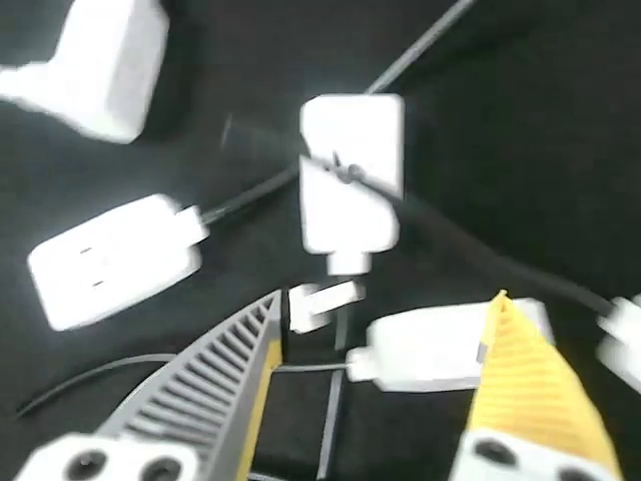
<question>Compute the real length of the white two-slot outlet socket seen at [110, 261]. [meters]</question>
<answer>0.057m.</answer>
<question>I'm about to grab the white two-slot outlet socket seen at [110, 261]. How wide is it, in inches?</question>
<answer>1.2in.</answer>
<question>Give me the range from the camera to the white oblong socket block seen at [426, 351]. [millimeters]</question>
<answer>134mm.</answer>
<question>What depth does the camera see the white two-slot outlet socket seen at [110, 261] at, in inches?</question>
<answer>5.7in.</answer>
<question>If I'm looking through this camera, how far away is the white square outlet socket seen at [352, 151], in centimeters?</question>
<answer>13.9cm.</answer>
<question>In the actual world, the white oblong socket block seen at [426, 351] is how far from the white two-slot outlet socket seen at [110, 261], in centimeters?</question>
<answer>10.2cm.</answer>
